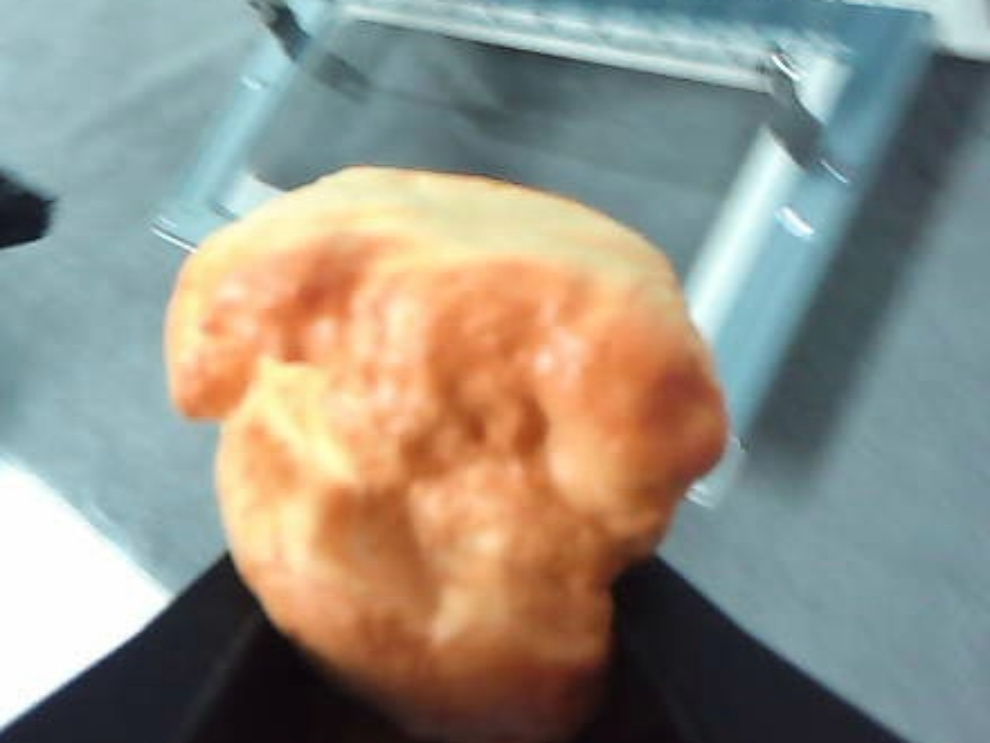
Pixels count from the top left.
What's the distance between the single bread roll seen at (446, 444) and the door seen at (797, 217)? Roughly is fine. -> 0.26 m.
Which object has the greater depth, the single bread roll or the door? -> The door.
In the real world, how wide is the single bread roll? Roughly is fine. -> 0.05 m.
